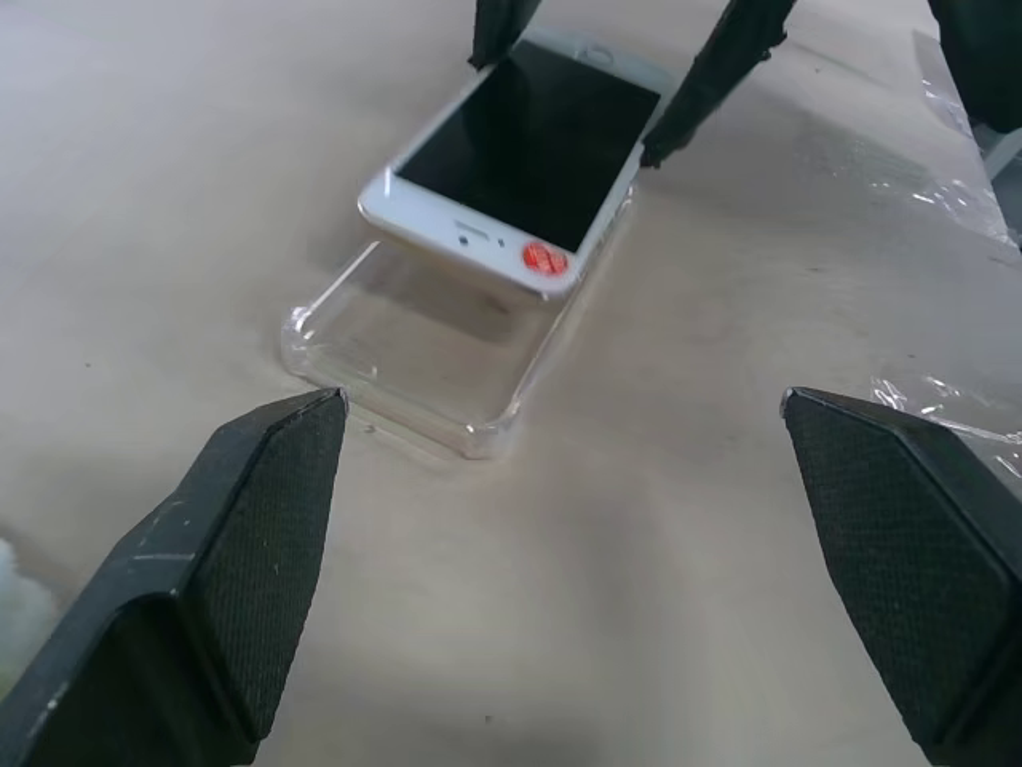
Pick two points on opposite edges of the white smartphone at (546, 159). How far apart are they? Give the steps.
Real span ≈ 5.4 cm
Edges: (443, 113), (625, 195)
Apparent span = sqrt((625 - 443)^2 + (195 - 113)^2) = 200 px
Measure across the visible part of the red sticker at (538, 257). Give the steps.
Real span ≈ 1.1 cm
Edges: (524, 250), (565, 271)
Apparent span = sqrt((565 - 524)^2 + (271 - 250)^2) = 46 px
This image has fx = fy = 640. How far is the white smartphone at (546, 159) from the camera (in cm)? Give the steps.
Depth = focal length * real span / apparent span = 640 * 5.4 / 200 = 17.3 cm
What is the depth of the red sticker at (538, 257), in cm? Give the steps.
Depth = focal length * real span / apparent span = 640 * 1.1 / 46 = 15.3 cm
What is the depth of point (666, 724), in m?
0.102
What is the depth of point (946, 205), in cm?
23.9
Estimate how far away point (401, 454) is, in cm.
12.8
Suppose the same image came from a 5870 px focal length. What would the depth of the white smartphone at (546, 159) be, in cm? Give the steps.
Depth = focal length * real span / apparent span = 5870 * 5.4 / 200 = 158.5 cm
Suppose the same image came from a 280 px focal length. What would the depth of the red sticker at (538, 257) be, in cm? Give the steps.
Depth = focal length * real span / apparent span = 280 * 1.1 / 46 = 6.7 cm
